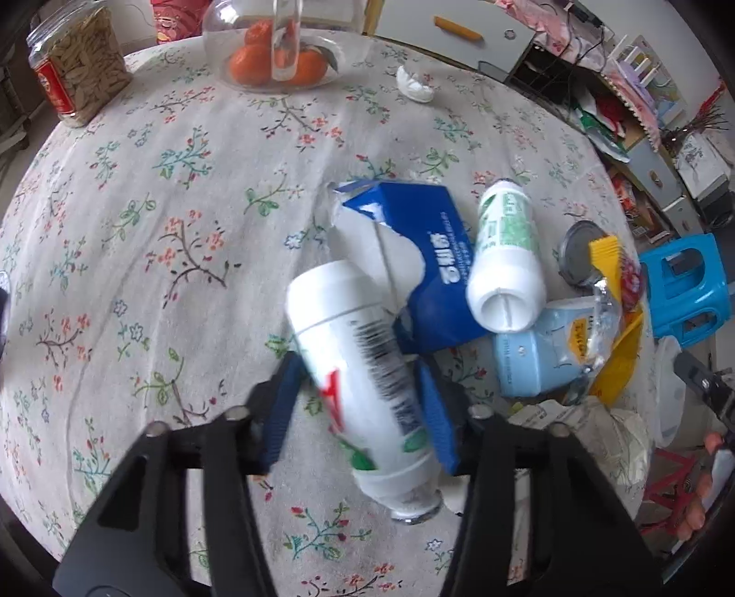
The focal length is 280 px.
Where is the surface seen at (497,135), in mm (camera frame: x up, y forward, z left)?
(148, 219, -135)

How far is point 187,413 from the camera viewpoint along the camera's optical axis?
4.16 inches

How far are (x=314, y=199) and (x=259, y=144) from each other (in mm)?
59

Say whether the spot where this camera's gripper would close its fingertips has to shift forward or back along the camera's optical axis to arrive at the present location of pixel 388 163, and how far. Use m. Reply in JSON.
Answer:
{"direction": "forward", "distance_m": 0.043}

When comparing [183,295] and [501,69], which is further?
[501,69]

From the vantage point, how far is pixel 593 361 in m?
0.110

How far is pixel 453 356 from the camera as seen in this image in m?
0.145

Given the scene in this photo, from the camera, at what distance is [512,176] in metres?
0.204

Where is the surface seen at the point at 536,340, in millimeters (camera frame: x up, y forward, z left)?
(-26, 119, -90)

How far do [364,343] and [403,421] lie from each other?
0.032 metres

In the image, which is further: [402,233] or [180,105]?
[180,105]

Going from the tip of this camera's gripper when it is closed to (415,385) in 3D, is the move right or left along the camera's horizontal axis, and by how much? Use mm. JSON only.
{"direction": "right", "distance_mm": 24}

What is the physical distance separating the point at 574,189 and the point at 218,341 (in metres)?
0.350

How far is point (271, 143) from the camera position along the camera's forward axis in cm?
16.0

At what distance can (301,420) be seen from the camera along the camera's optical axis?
11.6 centimetres

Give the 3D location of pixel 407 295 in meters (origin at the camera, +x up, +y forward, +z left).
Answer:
(-0.003, 0.132, -0.024)

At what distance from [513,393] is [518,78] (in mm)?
810

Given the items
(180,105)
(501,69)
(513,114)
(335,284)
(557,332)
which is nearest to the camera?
(335,284)

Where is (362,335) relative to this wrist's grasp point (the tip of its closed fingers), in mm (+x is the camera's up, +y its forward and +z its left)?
(19, -32, -2)

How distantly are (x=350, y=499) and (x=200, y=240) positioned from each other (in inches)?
5.99

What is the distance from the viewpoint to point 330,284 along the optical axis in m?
0.103

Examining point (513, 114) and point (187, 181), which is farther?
point (513, 114)

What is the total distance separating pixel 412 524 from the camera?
0.090m

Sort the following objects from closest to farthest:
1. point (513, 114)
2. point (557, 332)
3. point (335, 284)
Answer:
point (335, 284), point (557, 332), point (513, 114)

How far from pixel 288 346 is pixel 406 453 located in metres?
0.070

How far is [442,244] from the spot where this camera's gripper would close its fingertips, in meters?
0.074

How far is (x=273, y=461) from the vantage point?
0.072 metres
